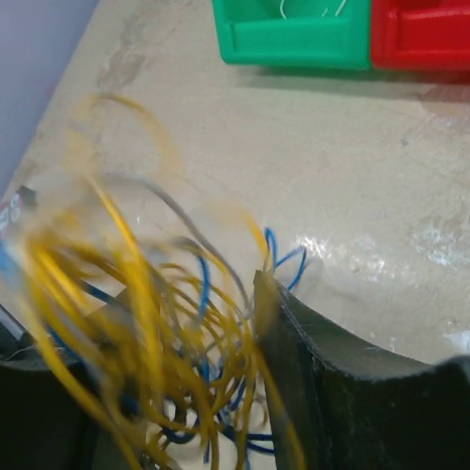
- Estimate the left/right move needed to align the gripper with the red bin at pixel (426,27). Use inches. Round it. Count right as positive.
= +4
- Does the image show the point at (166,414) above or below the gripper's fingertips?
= below
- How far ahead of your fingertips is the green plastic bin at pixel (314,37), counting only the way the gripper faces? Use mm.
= 166
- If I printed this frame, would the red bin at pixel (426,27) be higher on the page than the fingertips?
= yes
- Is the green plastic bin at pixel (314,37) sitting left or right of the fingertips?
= right
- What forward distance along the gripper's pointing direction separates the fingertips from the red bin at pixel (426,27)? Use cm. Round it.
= 13
